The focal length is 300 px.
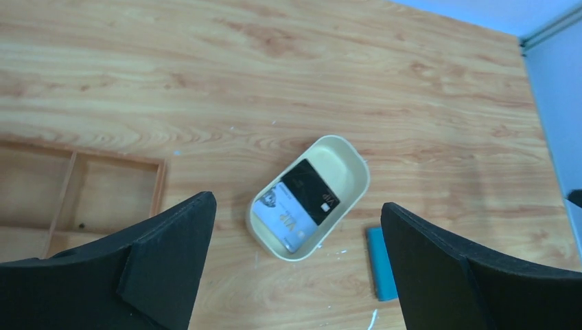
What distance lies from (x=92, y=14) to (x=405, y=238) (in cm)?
48.1

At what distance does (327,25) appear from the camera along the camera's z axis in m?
0.54

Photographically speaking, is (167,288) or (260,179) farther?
(260,179)

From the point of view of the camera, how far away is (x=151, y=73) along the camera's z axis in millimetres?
403

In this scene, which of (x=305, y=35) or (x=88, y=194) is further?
(x=305, y=35)

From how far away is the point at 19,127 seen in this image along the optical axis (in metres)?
0.33

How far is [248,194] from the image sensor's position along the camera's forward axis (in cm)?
41.1

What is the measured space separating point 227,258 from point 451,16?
710 millimetres

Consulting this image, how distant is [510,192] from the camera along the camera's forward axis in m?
0.61

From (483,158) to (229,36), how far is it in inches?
21.40

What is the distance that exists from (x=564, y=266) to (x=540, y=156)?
24.1 cm

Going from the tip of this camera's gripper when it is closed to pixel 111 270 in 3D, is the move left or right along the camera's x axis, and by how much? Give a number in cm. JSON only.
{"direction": "left", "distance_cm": 4.6}

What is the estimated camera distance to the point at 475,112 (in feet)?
2.07

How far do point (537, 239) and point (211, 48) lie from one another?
2.379 feet

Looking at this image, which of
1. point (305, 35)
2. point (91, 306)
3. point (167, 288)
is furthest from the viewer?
point (305, 35)

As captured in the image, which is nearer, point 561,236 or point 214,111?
point 214,111

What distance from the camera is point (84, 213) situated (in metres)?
0.33

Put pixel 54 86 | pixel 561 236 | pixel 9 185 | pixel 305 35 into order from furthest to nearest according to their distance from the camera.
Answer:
1. pixel 561 236
2. pixel 305 35
3. pixel 54 86
4. pixel 9 185

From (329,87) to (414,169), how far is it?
210 mm

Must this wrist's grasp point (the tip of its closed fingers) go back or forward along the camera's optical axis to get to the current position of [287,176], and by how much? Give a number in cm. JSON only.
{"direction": "forward", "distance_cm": 27.8}

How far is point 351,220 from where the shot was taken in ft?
1.51

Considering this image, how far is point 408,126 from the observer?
1.802ft

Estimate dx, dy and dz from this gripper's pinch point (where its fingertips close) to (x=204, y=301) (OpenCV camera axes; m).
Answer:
(-0.111, 0.144, 0.210)

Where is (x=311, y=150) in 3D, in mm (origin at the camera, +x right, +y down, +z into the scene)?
(23, -26, 454)

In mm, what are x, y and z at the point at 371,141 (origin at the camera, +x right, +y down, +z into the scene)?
(130, -45, 510)

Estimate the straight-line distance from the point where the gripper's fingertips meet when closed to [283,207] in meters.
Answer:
0.27

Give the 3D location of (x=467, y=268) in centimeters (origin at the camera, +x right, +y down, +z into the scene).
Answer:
(4.4, 2.6, 7.6)
